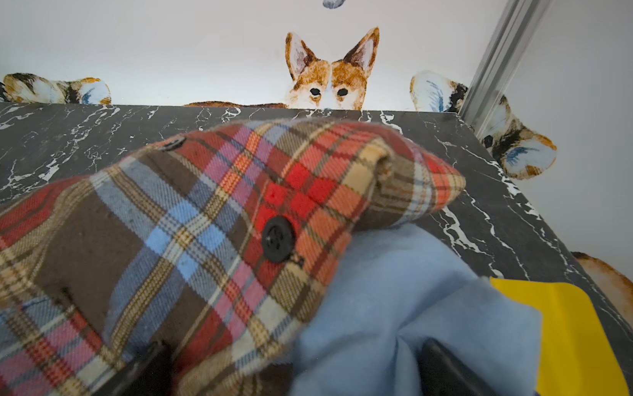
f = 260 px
Q: Depth reading at the plaid shirt at (175, 233) (centimetres)? No need to be exact. Say it as you would aloud.
A: nine centimetres
Q: What's the straight distance from the plaid shirt at (175, 233) over to the spot at (270, 264) (centimetres)? No need to be exact. Say it as you would aloud.
A: four centimetres
Q: what depth is the spot at (113, 91) at
Measure in centimetres. No need to be exact. Say it as you would aloud.
A: forty-five centimetres
Q: Which one is closer up, the spot at (237, 84) or the spot at (270, 264)?
A: the spot at (270, 264)
Q: Given 90 centimetres, is the spot at (365, 72) nearer the camera than that? (yes/no)
A: yes
